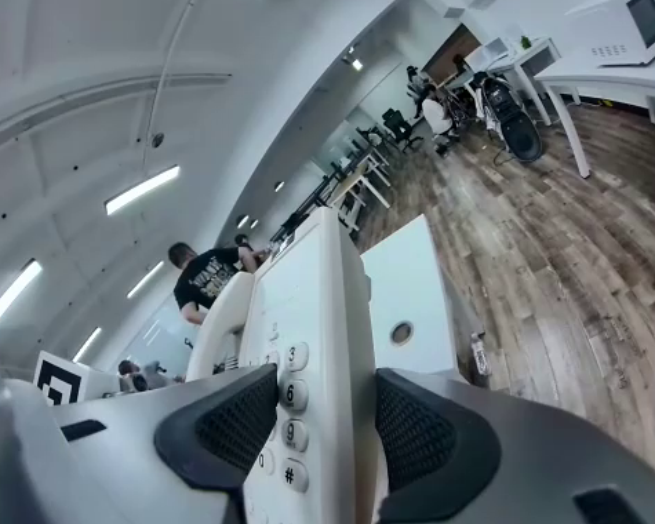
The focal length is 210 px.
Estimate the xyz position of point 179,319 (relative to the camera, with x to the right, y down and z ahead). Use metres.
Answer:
(-3.716, 1.449, 4.472)

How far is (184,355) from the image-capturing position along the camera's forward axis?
13.395 feet

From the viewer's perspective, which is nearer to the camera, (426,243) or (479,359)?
(426,243)

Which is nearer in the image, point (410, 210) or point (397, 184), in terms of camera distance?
point (410, 210)

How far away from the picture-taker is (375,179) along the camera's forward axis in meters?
4.94

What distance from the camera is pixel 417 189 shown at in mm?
2768

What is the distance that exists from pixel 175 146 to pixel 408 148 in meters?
5.21

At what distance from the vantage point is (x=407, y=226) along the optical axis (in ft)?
2.43

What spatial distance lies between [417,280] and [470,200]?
5.590 ft

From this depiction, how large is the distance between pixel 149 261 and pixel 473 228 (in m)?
6.43

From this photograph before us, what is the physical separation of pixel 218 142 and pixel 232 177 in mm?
673

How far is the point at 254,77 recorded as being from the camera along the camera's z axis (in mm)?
2337

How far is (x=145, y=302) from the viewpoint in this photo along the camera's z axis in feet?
13.31

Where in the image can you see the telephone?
(310, 421)

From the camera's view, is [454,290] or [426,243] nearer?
[426,243]

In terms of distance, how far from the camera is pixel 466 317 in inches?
35.06

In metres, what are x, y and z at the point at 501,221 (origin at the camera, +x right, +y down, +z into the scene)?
(1.272, -0.298, 1.257)

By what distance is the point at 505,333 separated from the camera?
32.90 inches
